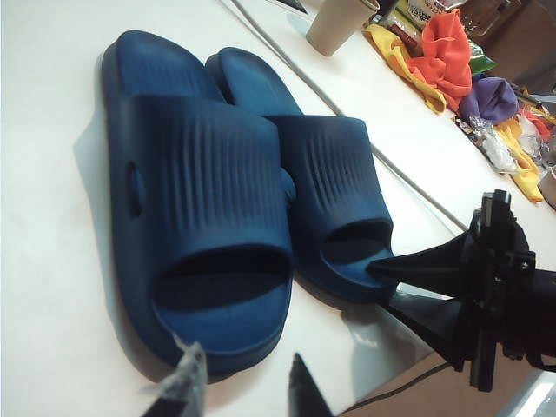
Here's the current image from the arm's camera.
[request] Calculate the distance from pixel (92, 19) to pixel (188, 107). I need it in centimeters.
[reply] 18.9 cm
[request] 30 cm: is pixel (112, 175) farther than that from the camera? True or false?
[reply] false
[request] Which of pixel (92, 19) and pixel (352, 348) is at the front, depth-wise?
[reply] pixel (352, 348)
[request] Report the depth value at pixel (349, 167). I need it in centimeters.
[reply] 31.4 cm
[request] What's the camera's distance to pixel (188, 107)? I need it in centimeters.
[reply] 22.6 cm
